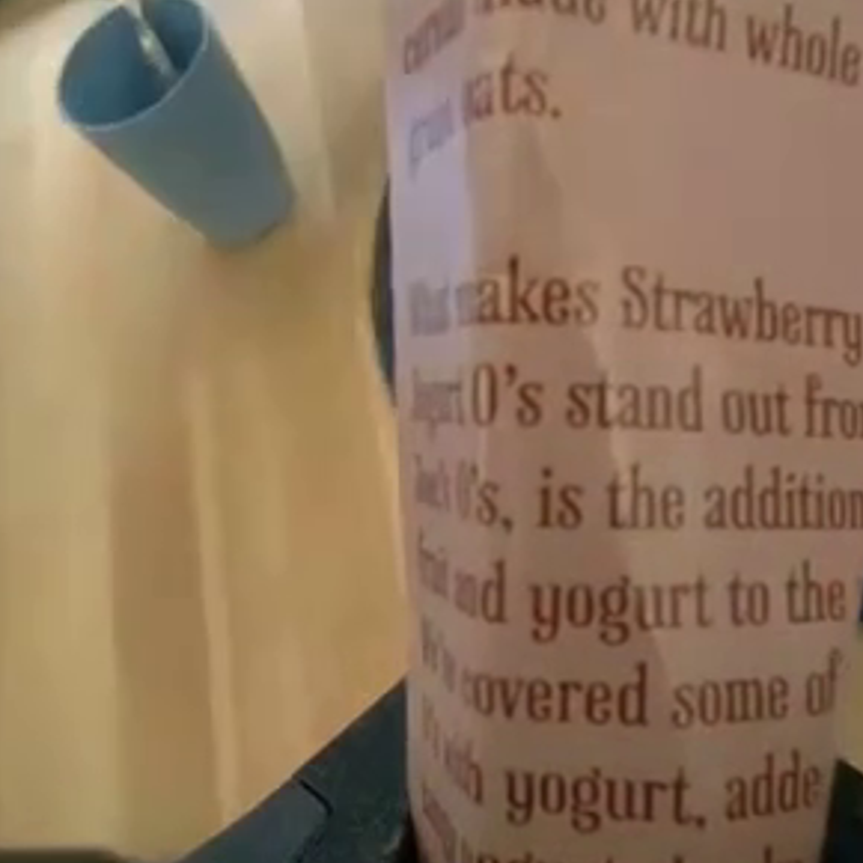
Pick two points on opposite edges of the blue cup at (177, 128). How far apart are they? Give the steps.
Real span ≈ 6.6 cm
Edges: (117, 163), (246, 89)
Apparent span = √((246 - 117)² + (163 - 89)²) = 149 px
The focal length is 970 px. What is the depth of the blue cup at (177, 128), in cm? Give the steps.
Distance from the camera = focal length · real span / apparent span = 970 · 6.6 / 149 = 43.0 cm
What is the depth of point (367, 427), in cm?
43.3
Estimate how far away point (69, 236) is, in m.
0.546
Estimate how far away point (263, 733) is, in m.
0.400
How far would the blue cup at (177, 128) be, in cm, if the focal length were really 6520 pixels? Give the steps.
Distance from the camera = focal length · real span / apparent span = 6520 · 6.6 / 149 = 288.8 cm
